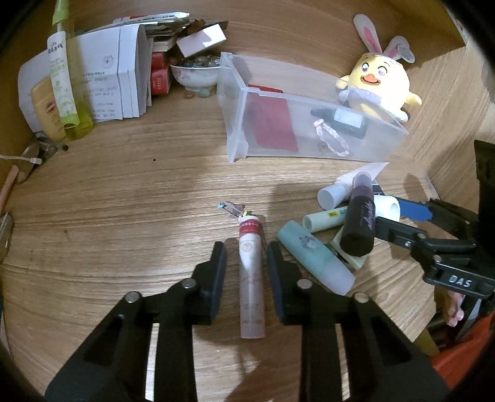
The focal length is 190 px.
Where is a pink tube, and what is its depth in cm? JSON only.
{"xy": [251, 278], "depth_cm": 10.9}
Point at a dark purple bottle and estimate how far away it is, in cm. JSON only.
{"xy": [360, 216], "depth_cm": 12.1}
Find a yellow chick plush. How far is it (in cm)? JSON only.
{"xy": [380, 80], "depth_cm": 26.3}
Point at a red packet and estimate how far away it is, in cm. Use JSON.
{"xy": [272, 120], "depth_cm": 15.9}
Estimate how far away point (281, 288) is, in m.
0.077
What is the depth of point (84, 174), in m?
0.147
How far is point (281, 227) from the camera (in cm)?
15.3
